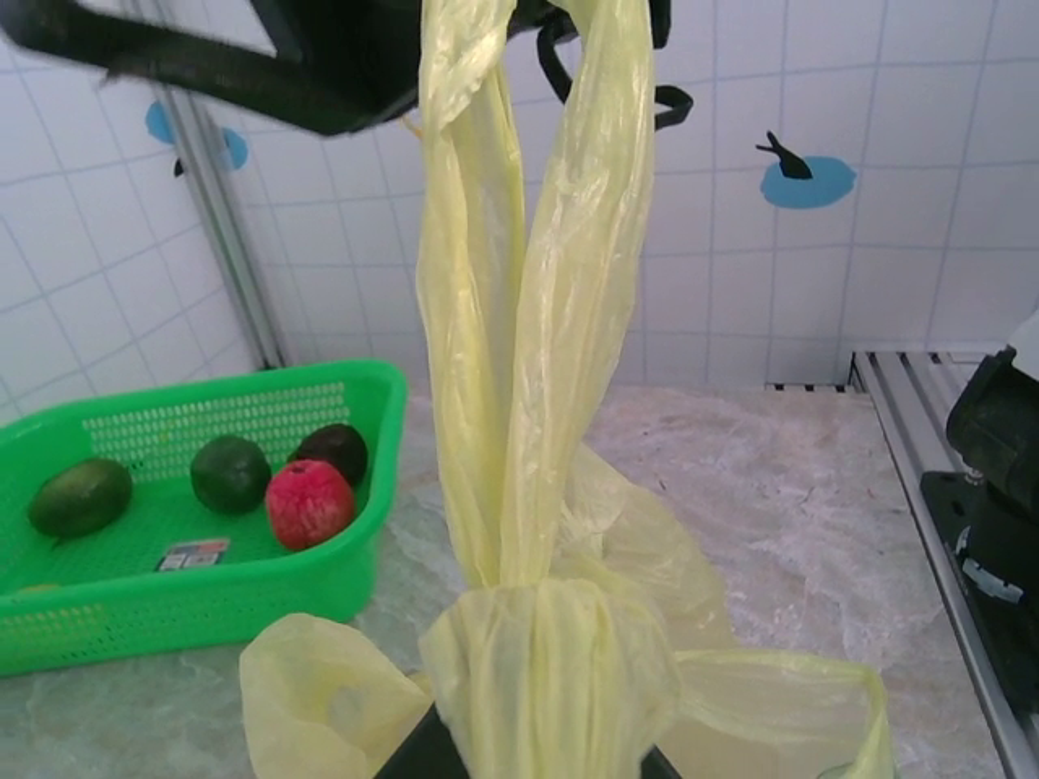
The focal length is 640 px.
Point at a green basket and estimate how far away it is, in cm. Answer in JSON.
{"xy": [88, 599], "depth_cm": 36.7}
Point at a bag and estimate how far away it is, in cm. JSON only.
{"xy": [586, 649], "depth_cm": 7.1}
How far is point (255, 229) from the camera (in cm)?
79.4
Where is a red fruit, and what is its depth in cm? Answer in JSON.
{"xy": [309, 499], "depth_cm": 48.2}
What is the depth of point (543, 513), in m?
0.09
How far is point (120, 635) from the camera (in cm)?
41.7
